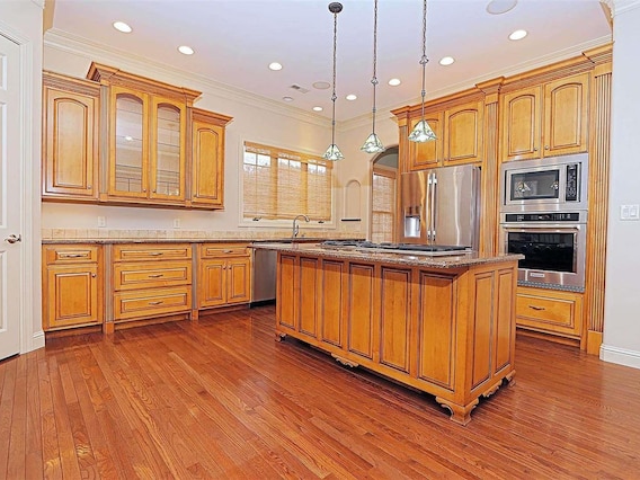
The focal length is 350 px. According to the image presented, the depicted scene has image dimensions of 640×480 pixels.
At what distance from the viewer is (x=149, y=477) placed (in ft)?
4.92

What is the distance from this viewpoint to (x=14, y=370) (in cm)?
263

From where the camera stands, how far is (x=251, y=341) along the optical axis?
330 centimetres

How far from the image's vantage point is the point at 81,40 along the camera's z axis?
382 cm

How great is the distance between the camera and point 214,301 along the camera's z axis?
430 centimetres

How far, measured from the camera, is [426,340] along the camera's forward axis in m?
2.08

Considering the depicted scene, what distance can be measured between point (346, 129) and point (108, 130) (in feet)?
12.4

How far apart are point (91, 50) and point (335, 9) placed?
2734 mm

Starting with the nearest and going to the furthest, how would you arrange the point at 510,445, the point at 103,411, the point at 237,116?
the point at 510,445 → the point at 103,411 → the point at 237,116

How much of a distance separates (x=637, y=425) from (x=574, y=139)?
97.3 inches

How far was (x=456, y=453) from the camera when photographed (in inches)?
64.5

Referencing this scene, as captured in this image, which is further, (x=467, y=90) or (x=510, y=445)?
(x=467, y=90)

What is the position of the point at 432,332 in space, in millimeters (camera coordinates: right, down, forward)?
(659, 544, 2046)

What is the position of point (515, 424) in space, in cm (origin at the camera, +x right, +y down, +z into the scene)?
(107, 100, 188)

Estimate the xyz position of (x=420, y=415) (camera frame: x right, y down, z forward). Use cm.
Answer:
(58, 99, 199)

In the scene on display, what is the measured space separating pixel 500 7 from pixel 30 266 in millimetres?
4469

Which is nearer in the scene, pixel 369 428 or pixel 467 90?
pixel 369 428

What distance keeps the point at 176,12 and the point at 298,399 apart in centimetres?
340

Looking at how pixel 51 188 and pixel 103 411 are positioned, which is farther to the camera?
pixel 51 188

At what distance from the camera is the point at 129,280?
370 cm

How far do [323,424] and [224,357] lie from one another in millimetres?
1268

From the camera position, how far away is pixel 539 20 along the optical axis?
3.15m

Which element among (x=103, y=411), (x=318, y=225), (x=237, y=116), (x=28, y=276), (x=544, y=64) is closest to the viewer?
(x=103, y=411)
